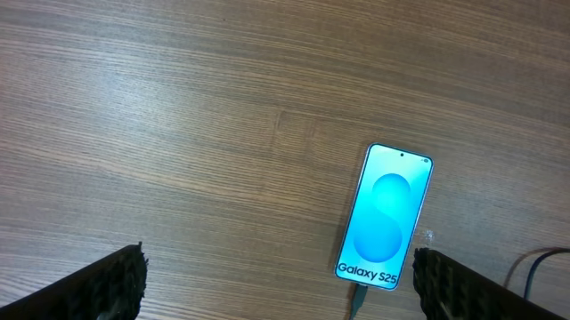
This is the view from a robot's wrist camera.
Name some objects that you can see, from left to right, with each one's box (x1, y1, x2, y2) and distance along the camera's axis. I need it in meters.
blue screen smartphone: [335, 144, 433, 290]; 0.297 m
black charging cable: [349, 284, 368, 320]; 0.310 m

